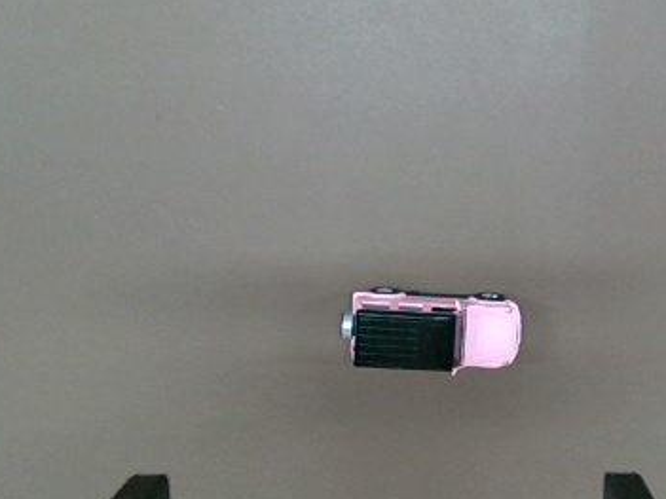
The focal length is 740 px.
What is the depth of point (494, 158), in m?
0.554
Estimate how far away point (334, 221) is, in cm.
55.8
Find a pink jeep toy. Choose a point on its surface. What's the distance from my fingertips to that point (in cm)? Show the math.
Where the fingertips would meet: at (388, 489), depth ≈ 16.4 cm
Pink jeep toy: at (405, 331), depth ≈ 51.7 cm
Forward = object depth − fingertip depth = 51.7 − 16.4 = 35.3 cm
Right of the fingertips ≈ -1.0 cm
Down from the fingertips ≈ 2.2 cm
Total distance = √(forward² + right² + down²) = √(35.3² + (-1.0)² + 2.2²) = 35.4 cm
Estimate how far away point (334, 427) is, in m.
0.578
